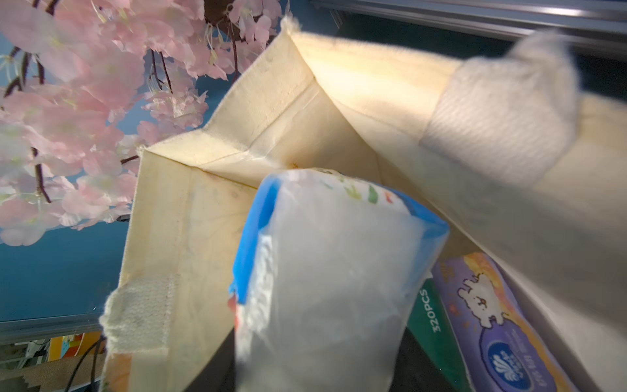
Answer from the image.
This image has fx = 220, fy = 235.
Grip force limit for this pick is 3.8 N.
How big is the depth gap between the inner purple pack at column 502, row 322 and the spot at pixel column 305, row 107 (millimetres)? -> 20 mm.
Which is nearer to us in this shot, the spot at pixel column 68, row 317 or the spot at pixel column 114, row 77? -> The spot at pixel column 114, row 77.
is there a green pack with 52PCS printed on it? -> yes, next to the purple one
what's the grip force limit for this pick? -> The grip force limit is 3.8 N.
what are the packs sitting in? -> an open cream fabric bag or bin
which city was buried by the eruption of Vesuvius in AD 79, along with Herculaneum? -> Pompeii was buried by that eruption.
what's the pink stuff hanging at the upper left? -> artificial cherry blossoms
